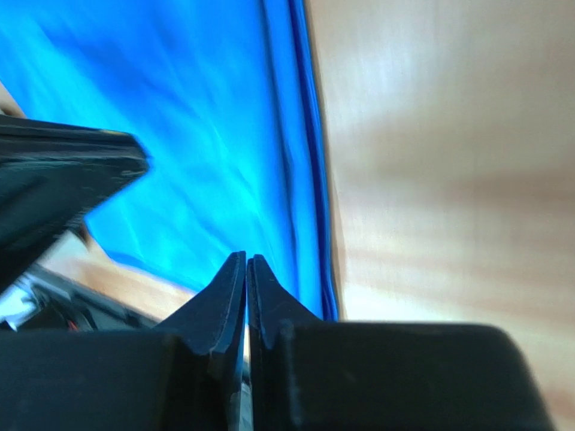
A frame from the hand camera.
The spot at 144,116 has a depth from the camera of 21.3 cm.
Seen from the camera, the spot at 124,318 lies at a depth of 43.7 cm.
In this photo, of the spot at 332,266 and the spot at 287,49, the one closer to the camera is the spot at 287,49.
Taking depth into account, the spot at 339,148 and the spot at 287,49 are 4.2 cm apart.
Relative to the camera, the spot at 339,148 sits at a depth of 15.7 cm.
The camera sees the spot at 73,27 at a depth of 20.5 cm.
